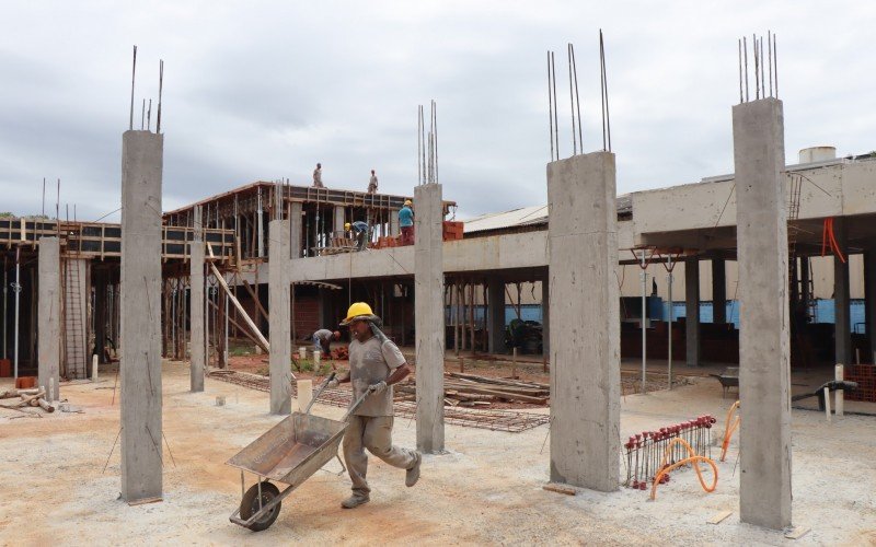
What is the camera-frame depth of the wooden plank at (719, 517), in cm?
598.0
